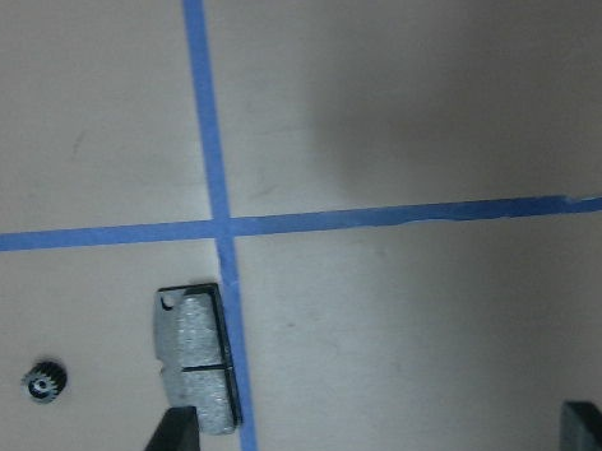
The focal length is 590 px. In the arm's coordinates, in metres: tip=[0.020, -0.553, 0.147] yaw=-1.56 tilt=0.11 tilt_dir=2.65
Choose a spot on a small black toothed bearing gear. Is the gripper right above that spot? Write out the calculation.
Small black toothed bearing gear: at (44, 381)
Spot straight below the gripper: (371, 251)
Gap right in the image ≈ -0.188 m
Gap up in the image ≈ -0.076 m
Image right, in the arm's axes = (cos(yaw), sin(yaw)) = (cos(-1.56), sin(-1.56)) = (0.011, -1.000)
Image up, in the arm's axes = (-sin(yaw), cos(yaw)) = (1.000, 0.011)
Move = gap right * image right + gap up * image up = -0.188 * (0.011, -1.000) + (-0.076) * (1.000, 0.011) = (-0.078, 0.187) m
Target = tip + move = (0.020, -0.553) + (-0.078, 0.187) = (-0.058, -0.366) m
Distance to move = sqrt((-0.078)^2 + 0.187^2) = 0.203 m
Lined up (within 0.02 m)? 0.203 >= 0.02, so no
